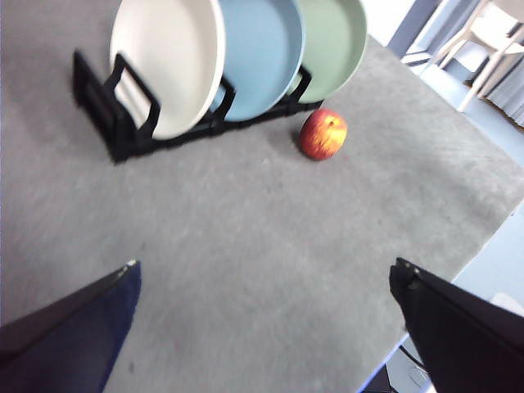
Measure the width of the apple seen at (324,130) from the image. 67 mm, roughly.
